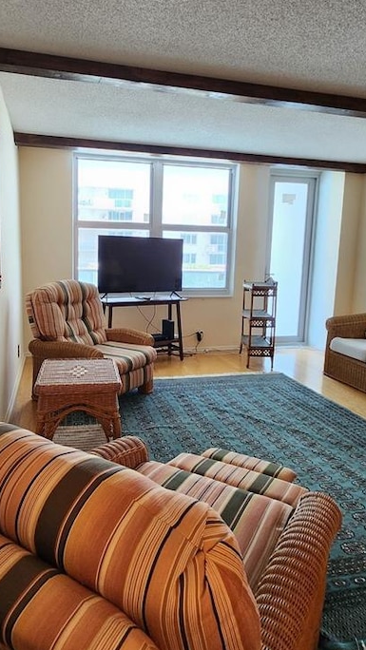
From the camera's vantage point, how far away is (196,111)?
343cm

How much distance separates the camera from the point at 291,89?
3017mm

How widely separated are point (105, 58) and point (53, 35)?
0.36 metres

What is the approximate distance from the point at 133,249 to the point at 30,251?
3.73 ft

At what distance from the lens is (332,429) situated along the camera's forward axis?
3150 mm

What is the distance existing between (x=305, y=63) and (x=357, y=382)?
8.94 feet

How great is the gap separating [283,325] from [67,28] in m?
4.55

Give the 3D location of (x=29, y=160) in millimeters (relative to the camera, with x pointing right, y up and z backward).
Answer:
(-1636, 1756, -4514)

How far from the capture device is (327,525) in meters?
1.17

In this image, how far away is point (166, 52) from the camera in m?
2.47

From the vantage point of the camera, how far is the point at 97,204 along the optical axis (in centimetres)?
490

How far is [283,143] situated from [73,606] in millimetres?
4531

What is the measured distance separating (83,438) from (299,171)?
14.8 ft

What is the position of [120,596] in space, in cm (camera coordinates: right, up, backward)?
(-9, -37, -60)

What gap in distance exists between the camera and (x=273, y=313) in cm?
529

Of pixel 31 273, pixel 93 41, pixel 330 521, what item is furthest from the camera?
pixel 31 273

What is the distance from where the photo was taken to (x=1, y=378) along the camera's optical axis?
279 cm

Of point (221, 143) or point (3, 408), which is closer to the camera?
point (3, 408)

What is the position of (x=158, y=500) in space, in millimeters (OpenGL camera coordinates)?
(-38, -259, -640)

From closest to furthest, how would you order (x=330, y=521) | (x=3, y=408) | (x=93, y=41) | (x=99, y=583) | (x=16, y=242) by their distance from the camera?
(x=99, y=583) < (x=330, y=521) < (x=93, y=41) < (x=3, y=408) < (x=16, y=242)

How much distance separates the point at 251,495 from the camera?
1.43m

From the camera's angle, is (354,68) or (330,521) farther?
(354,68)
